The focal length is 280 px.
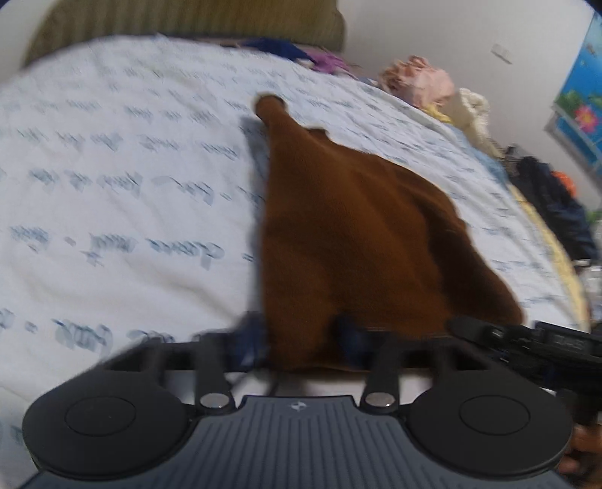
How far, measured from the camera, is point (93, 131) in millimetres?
216

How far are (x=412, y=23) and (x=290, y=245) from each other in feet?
7.470

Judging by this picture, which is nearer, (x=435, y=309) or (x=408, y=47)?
(x=435, y=309)

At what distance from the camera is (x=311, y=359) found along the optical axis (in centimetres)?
13.3

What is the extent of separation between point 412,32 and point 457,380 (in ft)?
7.647

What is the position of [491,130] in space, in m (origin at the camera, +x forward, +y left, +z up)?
(1.558, -1.412, 0.869)

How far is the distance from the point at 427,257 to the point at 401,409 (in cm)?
17.7

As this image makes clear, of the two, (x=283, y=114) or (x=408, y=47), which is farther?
(x=408, y=47)

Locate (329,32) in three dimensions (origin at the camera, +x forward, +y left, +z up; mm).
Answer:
(1530, -224, 1512)

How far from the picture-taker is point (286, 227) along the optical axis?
0.185 metres

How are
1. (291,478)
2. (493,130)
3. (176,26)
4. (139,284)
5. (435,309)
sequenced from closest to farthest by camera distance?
1. (291,478)
2. (139,284)
3. (435,309)
4. (176,26)
5. (493,130)

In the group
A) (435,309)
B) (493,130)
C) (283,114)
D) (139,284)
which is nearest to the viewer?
(139,284)

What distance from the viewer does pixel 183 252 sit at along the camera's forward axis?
174 millimetres

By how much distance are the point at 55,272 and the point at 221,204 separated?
135 mm

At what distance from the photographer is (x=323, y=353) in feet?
0.445

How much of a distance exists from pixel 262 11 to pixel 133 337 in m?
1.516

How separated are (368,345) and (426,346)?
0.022 meters

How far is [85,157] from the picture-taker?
0.194 m

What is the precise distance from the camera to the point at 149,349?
8.0 centimetres

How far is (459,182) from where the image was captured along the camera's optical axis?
0.429 metres

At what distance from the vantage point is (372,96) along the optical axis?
24.96 inches

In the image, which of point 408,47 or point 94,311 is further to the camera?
point 408,47

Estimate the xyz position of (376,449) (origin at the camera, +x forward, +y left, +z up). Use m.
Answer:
(0.045, -0.016, -0.041)
